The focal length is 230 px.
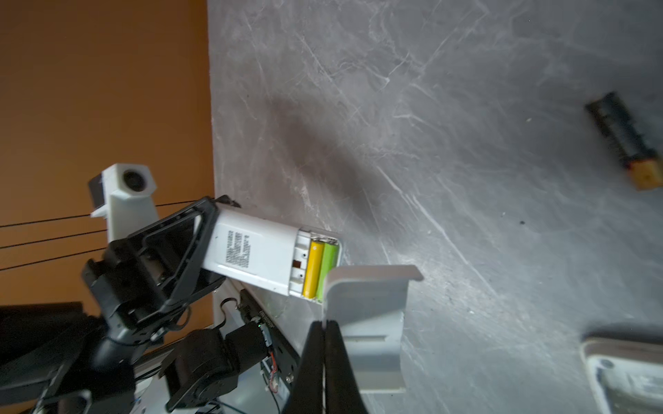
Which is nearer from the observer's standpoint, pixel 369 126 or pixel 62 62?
pixel 369 126

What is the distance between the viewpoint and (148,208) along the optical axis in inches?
9.18

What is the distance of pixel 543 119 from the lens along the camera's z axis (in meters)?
0.13

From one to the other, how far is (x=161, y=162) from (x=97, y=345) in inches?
15.32

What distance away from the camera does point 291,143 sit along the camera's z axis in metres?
0.30

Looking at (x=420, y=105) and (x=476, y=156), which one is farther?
(x=420, y=105)

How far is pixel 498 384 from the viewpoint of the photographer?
0.522 ft

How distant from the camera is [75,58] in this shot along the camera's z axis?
1.290 ft

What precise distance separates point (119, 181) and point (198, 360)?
25.1cm

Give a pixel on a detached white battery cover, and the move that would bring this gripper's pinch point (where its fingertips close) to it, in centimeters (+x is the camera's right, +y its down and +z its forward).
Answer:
(370, 315), offset (2.1, -0.5, 0.5)

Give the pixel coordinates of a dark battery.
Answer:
[624, 140]

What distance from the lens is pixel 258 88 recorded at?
0.34 meters

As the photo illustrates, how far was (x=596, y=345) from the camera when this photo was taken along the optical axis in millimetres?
122

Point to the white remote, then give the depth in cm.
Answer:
(251, 251), 18.2 cm

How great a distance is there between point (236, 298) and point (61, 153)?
0.41 metres

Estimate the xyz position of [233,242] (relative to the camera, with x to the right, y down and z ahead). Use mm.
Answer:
(-72, 31, 186)

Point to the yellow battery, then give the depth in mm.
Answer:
[311,268], 172 mm

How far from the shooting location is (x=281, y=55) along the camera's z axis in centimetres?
29.2

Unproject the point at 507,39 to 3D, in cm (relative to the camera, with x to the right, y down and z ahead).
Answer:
(10.5, -8.7, 13.3)

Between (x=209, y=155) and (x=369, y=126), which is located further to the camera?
(x=209, y=155)

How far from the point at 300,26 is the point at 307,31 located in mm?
16
